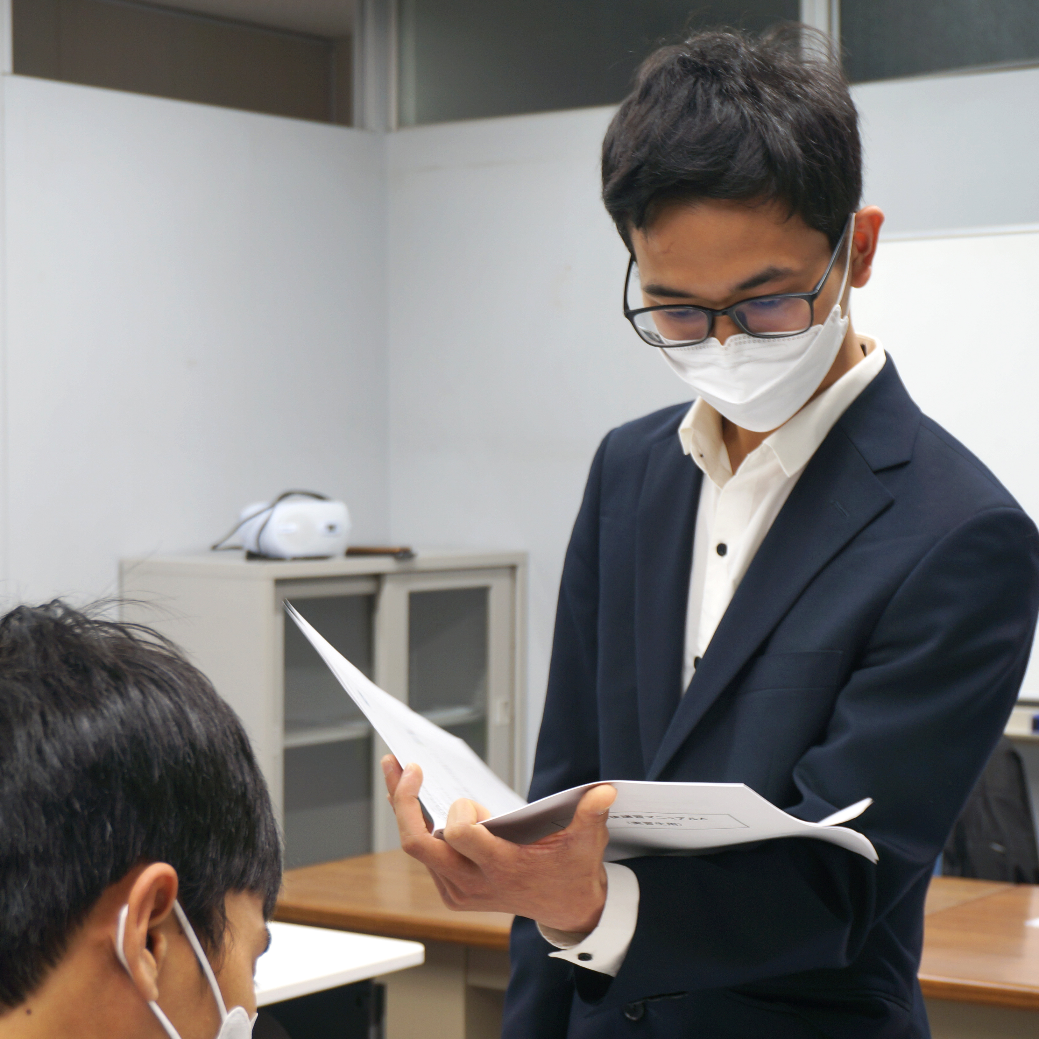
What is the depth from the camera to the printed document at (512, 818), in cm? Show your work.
Opposite edges: (323, 663), (876, 854)
Physical size parallel to the image plane ≈ 40.0 cm
Size in the image = √((876 − 323)² + (854 − 663)²) = 585 px
Focal length ≈ 2470 px
Distance = focal length × physical size ÷ size in the image = 2470 × 40.0 ÷ 585 = 168.9 cm
